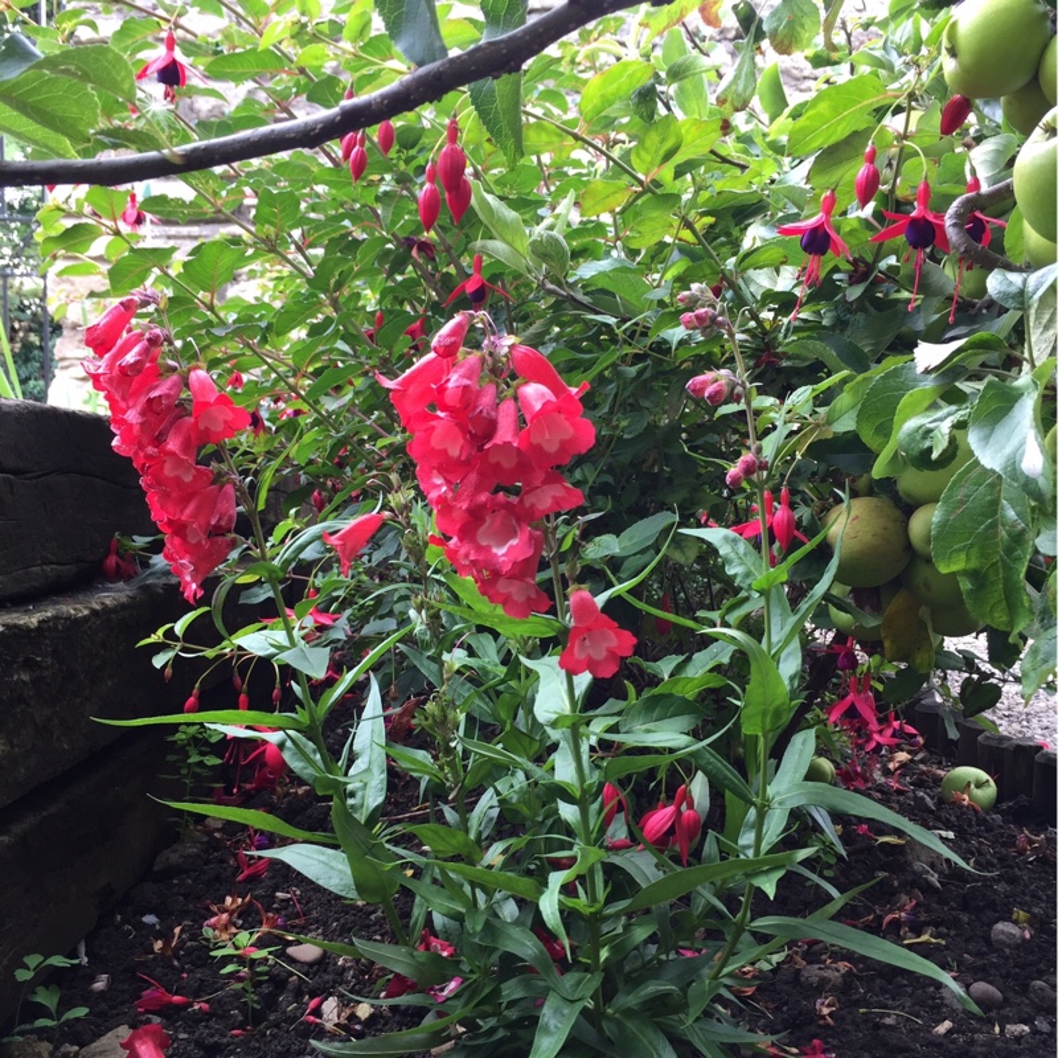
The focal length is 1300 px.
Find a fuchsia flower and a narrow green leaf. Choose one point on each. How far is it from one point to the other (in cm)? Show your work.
Fuchsia flower: pixel (977, 236), depth ≈ 77.2 cm
Narrow green leaf: pixel (861, 947), depth ≈ 74.1 cm
Difference across the image ≈ 41.8 cm
Depth difference = 77.2 − 74.1 = 3.1 cm
Total distance = √(difference across the image² + depth difference²) = √(41.8² + 3.1²) = 41.9 cm
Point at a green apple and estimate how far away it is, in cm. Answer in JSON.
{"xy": [869, 541], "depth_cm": 79.8}
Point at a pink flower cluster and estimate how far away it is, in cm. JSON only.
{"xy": [167, 438], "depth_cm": 81.1}
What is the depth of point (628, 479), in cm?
106.6
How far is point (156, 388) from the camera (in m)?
0.81
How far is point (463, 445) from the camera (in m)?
0.69
